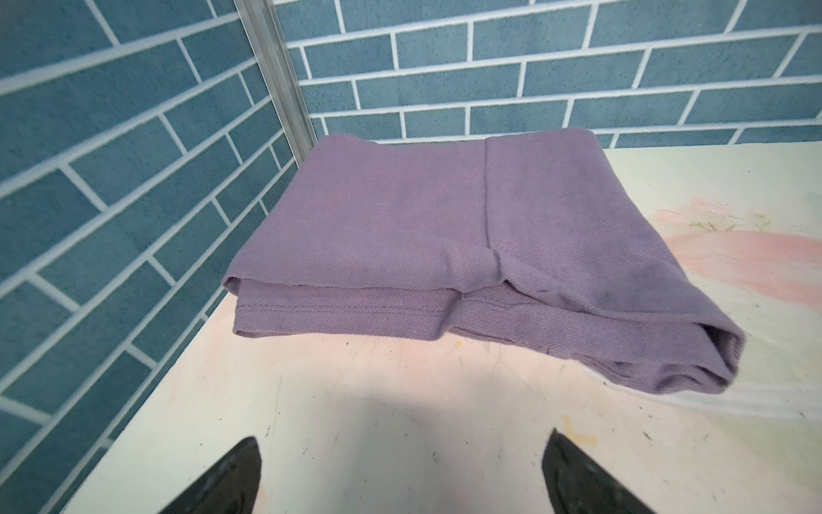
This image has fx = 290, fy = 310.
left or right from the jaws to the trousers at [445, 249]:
right
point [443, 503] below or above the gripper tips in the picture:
below
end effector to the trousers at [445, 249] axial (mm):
139
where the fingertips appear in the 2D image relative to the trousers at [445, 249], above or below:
below
